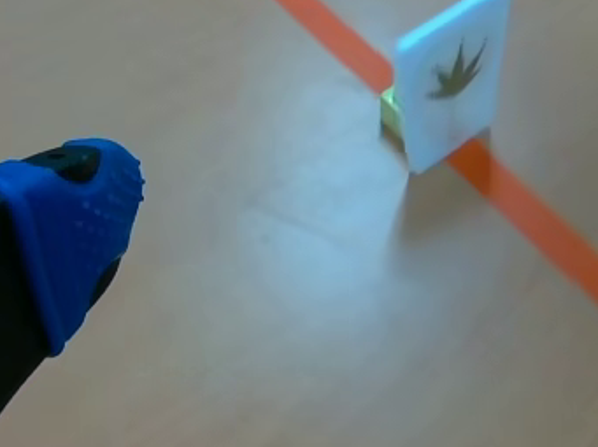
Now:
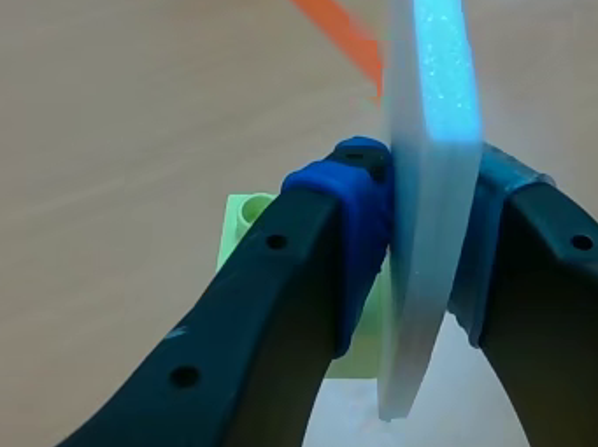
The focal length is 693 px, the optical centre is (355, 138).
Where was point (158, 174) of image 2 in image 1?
[64, 35]
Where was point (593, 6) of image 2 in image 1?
out of view
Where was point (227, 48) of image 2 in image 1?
out of view
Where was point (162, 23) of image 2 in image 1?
out of view
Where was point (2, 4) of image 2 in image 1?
out of view
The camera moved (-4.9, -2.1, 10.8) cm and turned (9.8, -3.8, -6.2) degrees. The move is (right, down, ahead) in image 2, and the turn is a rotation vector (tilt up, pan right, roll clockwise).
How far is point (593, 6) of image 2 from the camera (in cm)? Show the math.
Match in image 1: out of view, so can't triangulate
Depth by eye ≈ 36.5 cm
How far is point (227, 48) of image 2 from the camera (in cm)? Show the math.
Match in image 1: out of view, so can't triangulate
Depth by eye ≈ 33.8 cm
